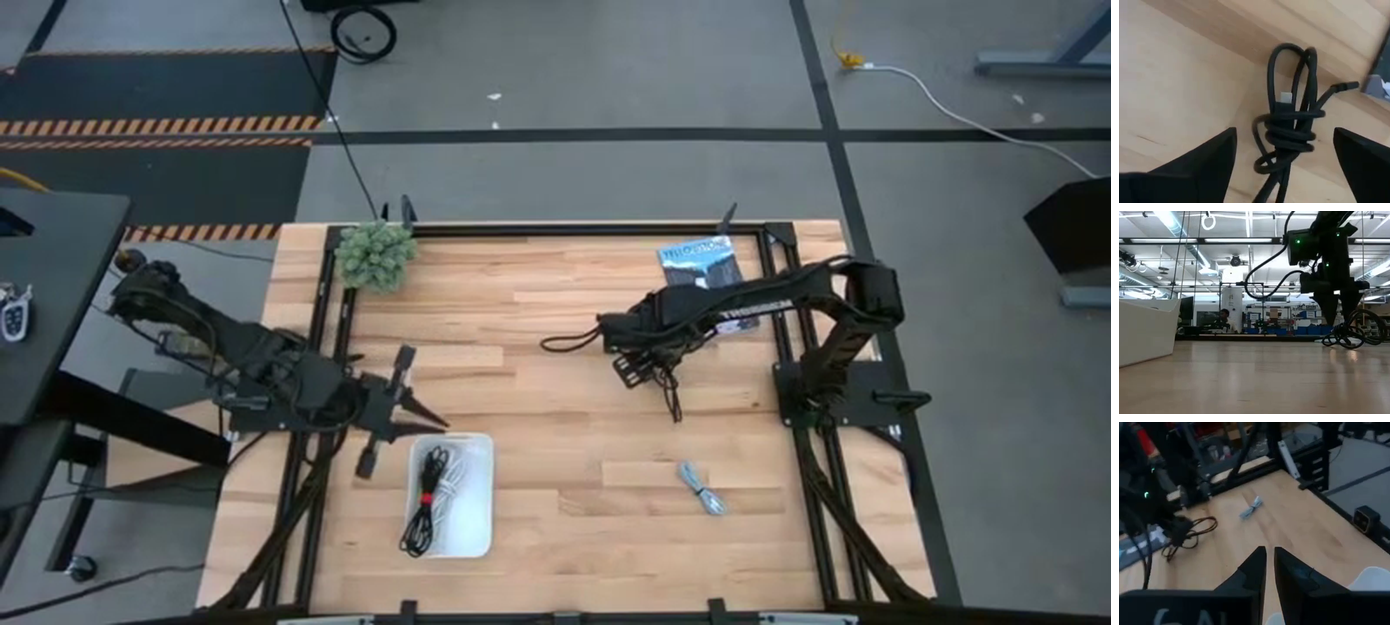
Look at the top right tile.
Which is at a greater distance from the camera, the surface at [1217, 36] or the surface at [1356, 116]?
The surface at [1356, 116].

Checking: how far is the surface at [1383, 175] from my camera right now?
6.1 centimeters.

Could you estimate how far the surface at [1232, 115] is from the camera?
16.8 centimeters.

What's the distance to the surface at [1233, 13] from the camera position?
15.0 centimeters.

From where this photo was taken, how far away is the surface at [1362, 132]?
18.2 centimeters.

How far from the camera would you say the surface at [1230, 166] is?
9.5 centimeters.

